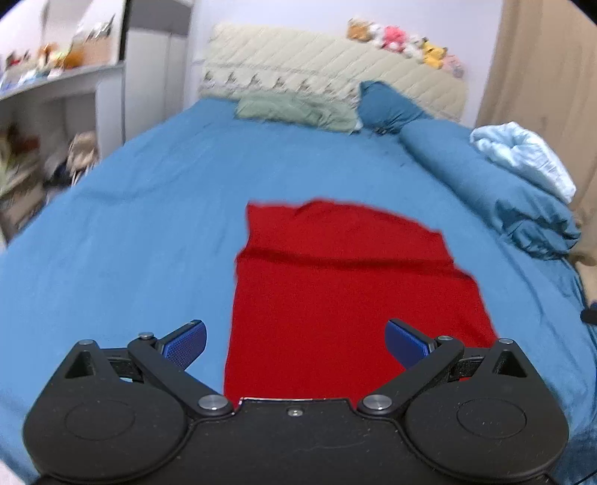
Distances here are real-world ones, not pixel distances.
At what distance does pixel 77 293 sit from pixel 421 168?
1241 millimetres

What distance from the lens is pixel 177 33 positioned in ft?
4.131

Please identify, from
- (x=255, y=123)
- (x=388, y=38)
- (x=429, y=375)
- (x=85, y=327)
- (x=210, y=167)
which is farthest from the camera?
(x=388, y=38)

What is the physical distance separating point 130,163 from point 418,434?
80.7cm

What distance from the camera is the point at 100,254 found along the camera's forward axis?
0.367 metres

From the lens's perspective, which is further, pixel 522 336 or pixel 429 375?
pixel 522 336

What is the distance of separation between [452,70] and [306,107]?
49.92 inches

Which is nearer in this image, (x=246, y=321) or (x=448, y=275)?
(x=246, y=321)

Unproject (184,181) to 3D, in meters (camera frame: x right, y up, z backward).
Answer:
(-0.254, 0.181, -0.601)

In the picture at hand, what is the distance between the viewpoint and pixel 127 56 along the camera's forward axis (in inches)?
33.85

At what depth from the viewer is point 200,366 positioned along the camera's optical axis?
0.898 feet

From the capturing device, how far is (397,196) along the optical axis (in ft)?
2.470

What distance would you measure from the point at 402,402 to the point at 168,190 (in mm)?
611

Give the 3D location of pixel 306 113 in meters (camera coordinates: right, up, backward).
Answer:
(0.069, 0.755, -1.309)

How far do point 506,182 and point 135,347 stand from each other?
3.165 feet

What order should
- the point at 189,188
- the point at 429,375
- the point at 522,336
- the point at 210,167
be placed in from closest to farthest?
the point at 429,375, the point at 522,336, the point at 189,188, the point at 210,167

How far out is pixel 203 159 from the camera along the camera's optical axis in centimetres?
72.3

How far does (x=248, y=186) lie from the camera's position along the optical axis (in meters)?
0.633

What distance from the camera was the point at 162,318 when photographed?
30.8 cm

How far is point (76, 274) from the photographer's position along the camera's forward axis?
1.057 ft

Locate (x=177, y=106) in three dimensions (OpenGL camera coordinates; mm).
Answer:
(-819, 1080, -1652)

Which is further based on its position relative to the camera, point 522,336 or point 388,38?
point 388,38

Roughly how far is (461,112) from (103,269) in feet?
7.461
